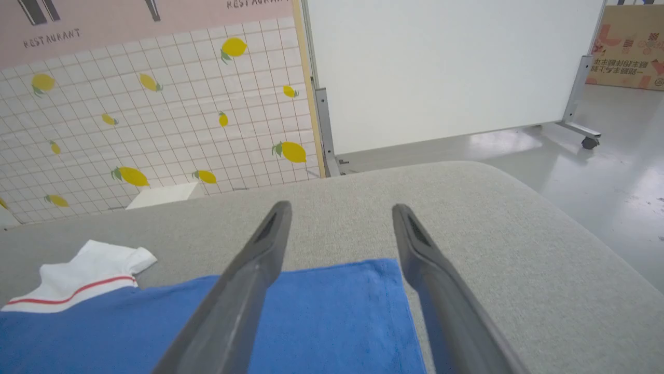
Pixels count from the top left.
### If I drew a straight line from the wheeled white board located at x=446, y=68 to point x=139, y=122, how long would it be? Use inches.
44.6 inches

### With point x=554, y=257 as zero, what's the depth of point x=360, y=78? Use inches.
28.5 inches

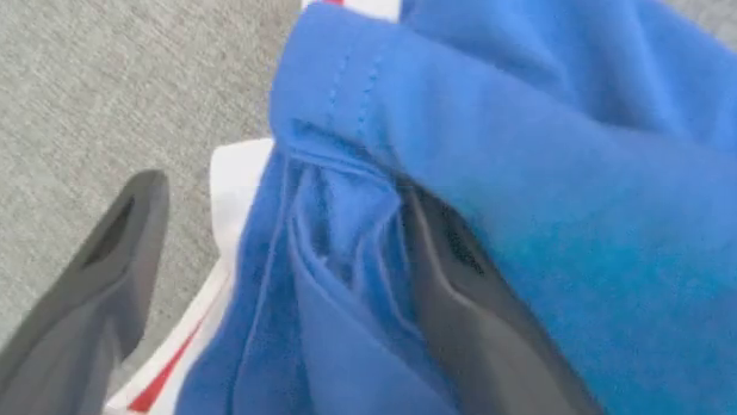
### If I drew a straight line from point x=692, y=142 to point x=22, y=93, how long would it be? Use inches.
5.7 inches

### With point x=650, y=49 as zero, what's the depth of point x=22, y=93? Use inches.
1.5 inches

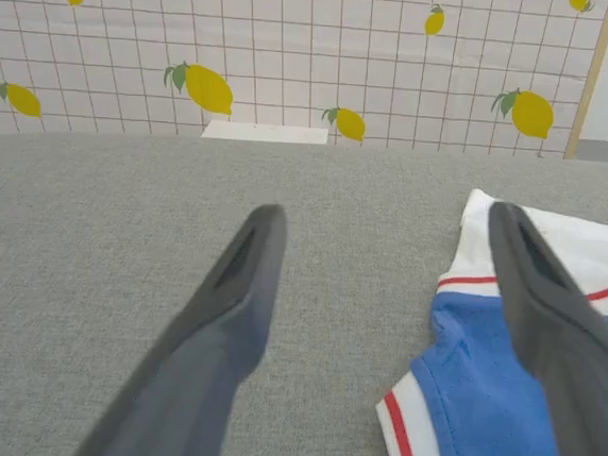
### If I drew a straight line from point x=94, y=320 to point x=380, y=139, how long would it be? Use inches.
29.7 inches

### With point x=94, y=320 as zero, what's the depth of point x=229, y=57? Use inches.
25.0 inches

